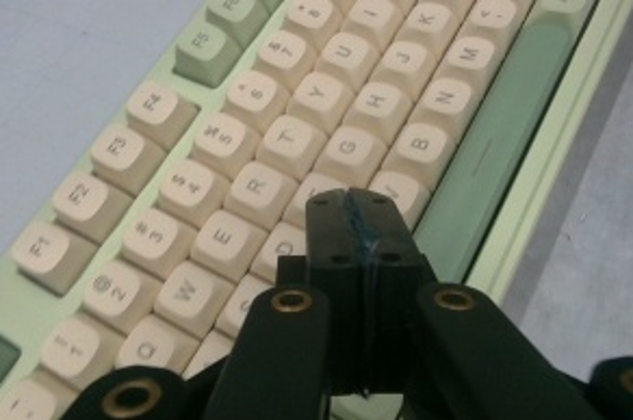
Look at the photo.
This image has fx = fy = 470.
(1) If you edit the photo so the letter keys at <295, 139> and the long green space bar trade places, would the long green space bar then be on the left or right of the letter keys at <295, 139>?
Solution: left
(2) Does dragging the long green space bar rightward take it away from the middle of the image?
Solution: yes
